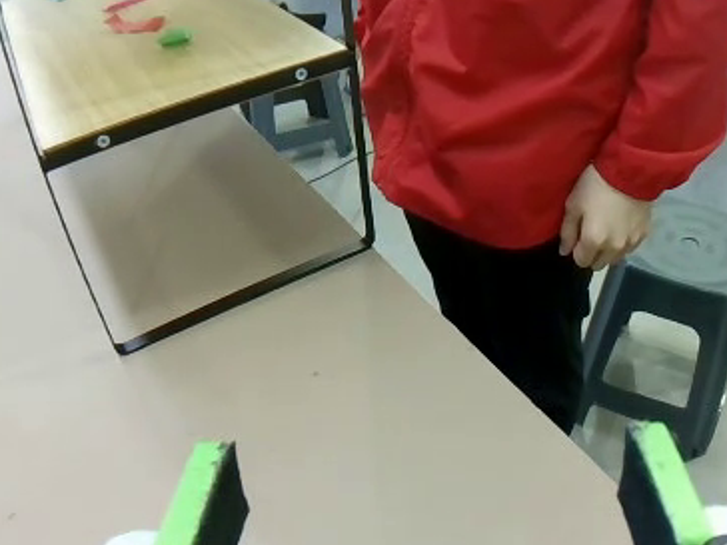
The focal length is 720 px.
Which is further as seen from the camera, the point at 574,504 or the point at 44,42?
the point at 44,42

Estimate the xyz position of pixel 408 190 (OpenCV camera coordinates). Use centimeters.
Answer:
(4.4, -8.1, 70.8)

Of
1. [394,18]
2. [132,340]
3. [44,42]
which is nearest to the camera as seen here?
[132,340]

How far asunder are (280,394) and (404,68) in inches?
13.60

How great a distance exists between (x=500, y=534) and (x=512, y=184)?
0.338 metres

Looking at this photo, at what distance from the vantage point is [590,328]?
4.283 ft

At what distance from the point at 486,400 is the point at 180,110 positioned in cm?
25.3

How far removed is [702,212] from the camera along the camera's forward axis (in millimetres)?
1267

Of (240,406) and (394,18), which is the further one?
(394,18)

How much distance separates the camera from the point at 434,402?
43.1 centimetres

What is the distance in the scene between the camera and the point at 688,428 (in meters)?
1.258

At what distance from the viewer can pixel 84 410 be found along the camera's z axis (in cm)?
44.6

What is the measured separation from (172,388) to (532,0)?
38.3 centimetres

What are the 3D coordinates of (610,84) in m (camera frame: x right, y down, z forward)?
(0.196, -0.149, 0.535)

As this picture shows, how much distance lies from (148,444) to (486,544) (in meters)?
0.210

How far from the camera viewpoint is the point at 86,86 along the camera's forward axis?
1.449 feet

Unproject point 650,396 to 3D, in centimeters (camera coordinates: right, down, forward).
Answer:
(59.5, 26.3, 140.3)

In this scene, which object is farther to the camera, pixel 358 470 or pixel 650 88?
pixel 650 88

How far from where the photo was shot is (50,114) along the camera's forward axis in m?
0.415

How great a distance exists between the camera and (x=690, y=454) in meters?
1.278

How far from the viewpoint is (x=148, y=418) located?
43.7cm

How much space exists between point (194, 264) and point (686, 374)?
48.41 inches

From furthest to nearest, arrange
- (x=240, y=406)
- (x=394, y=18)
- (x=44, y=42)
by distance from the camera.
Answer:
(x=394, y=18), (x=44, y=42), (x=240, y=406)
